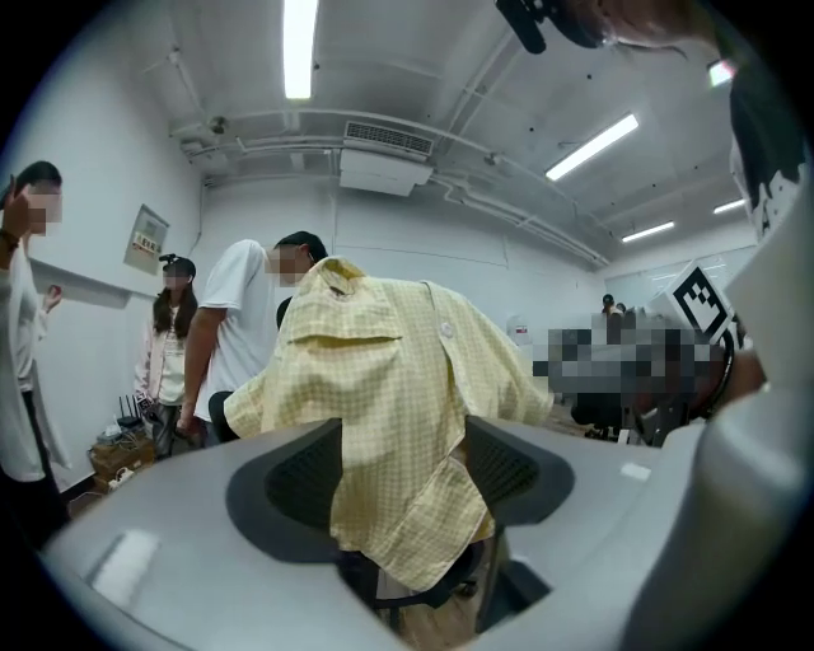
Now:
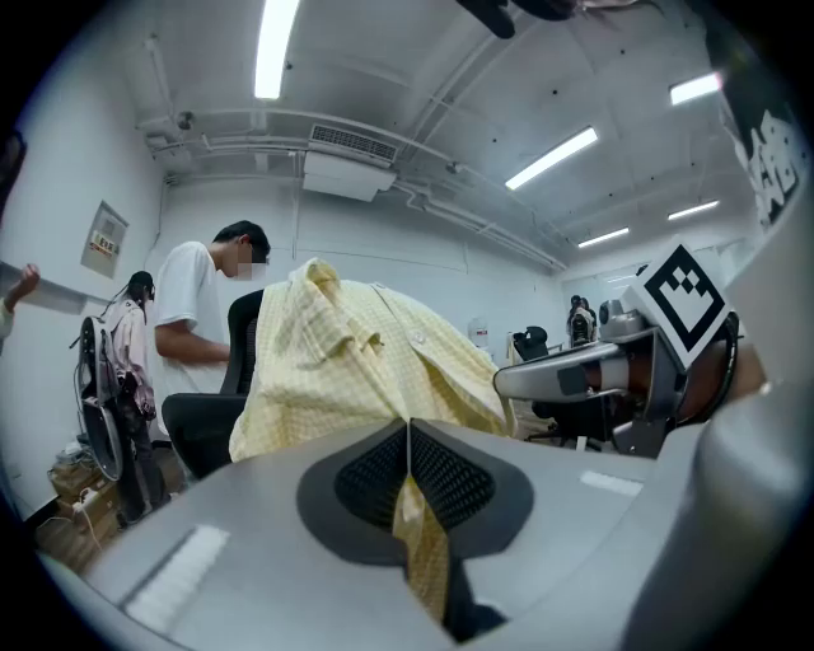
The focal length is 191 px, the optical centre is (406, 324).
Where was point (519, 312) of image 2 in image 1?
[560, 309]
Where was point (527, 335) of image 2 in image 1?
[568, 333]
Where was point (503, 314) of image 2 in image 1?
[543, 312]
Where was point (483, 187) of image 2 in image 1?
[522, 178]
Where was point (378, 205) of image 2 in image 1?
[415, 200]
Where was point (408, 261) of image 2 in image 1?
[447, 256]
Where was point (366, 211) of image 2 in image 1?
[404, 206]
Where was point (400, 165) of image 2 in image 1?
[436, 159]
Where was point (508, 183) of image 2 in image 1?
[548, 174]
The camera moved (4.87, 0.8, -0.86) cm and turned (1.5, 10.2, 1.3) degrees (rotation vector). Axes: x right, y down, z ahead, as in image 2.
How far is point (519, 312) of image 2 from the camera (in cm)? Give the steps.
Same point in image 1: (560, 309)
Lens distortion: too large to triangulate
Estimated depth ≈ 373.0 cm
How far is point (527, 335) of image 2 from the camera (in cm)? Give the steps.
Same point in image 1: (568, 333)
Lens distortion: too large to triangulate
Estimated depth ≈ 154.4 cm
